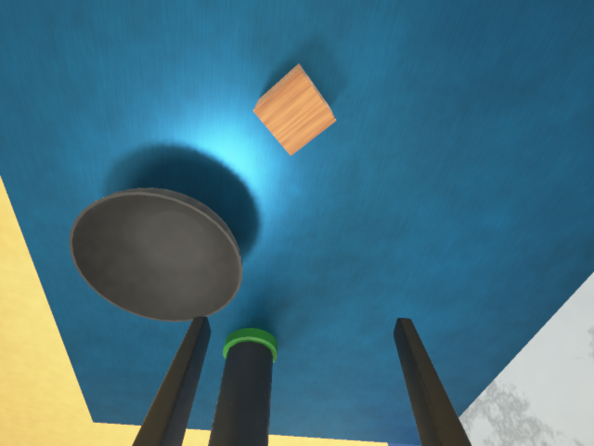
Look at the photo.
Q1. what is distance of the cube near [294, 111] to the camera
In centimeters, please.
A1. 26.2

Q2. The bowl near [157, 254] is further than the spot at [100, 44] by how much (centimeters)?
A2. 12.5

Q3. What depth would a depth sensor at the camera report for the spot at [555, 291] (centimeters)?
A3. 45.5

Q4. Give me the range from the camera to the spot at [5, 381]. In centimeters, please.
A4. 189.1

Q5. What's the depth of the spot at [454, 2] in this frame (centimeters)?
A5. 26.4

